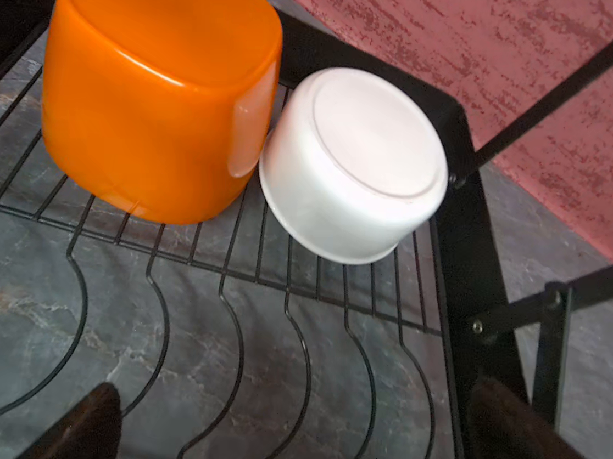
Input: If the frame stays fixed, which way must the picture move to put the orange bowl at <163, 46> in the centre, left or right?
a. left
b. right
Output: b
Input: Does moving the orange bowl at <163, 46> to the image centre require increasing its x-coordinate?
a. yes
b. no
Output: a
